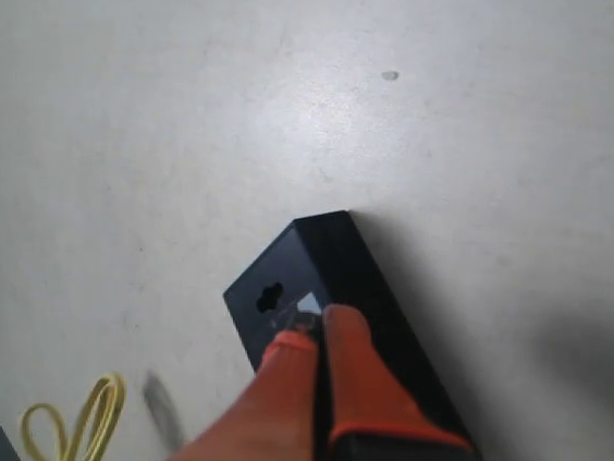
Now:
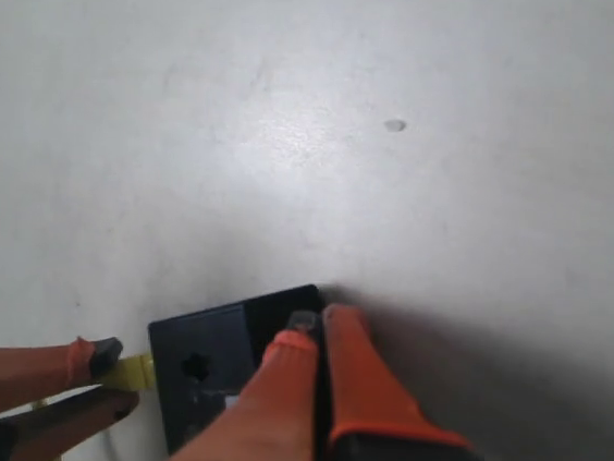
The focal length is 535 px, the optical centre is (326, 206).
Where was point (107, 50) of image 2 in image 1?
[149, 28]
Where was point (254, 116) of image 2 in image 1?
[278, 76]
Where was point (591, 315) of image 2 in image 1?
[537, 209]
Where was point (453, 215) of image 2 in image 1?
[437, 143]
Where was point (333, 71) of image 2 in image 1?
[340, 34]
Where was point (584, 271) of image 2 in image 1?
[531, 177]
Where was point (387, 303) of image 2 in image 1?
[390, 218]
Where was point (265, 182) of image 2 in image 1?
[290, 131]
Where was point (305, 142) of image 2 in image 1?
[320, 95]
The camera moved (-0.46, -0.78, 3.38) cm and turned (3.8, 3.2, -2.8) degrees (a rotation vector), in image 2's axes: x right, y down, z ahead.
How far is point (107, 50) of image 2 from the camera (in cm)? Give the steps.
Match in image 1: (149, 28)
Lens distortion: small
Without the rotation = (149, 28) rotated by (-3.8, -3.2, 2.8) degrees = (127, 54)
Shift in x = 127 - 107 = 20 px
Pixels from centre = 127 - 326 = -199 px
Depth = (focal length · move right - pixels from centre · move ahead) / shift = (535 · (-0.46) - (-199) · 3.38) / 20 = (-246.1 - (-672.62)) / 20 = 426.52 / 20 = 21.3 cm
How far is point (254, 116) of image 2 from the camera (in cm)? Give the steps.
Match in image 1: (278, 76)
Lens distortion: small
Without the rotation = (278, 76) rotated by (-3.8, -3.2, 2.8) degrees = (254, 109)
Shift in y = 109 - 116 = -7 px, too small to triangulate
Estimated depth ≈ 15.5 cm
